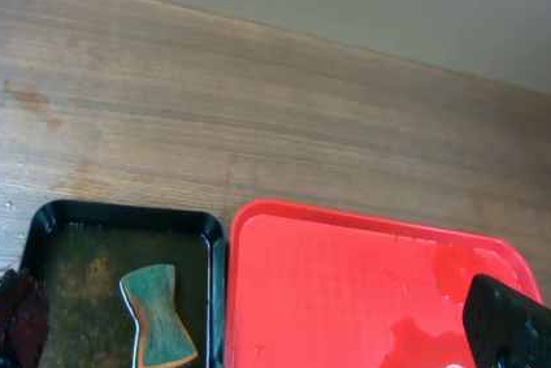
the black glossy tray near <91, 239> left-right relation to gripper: left
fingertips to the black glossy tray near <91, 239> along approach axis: 0.278 meters
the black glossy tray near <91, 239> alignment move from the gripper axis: left by 0.169 meters, down by 0.203 meters
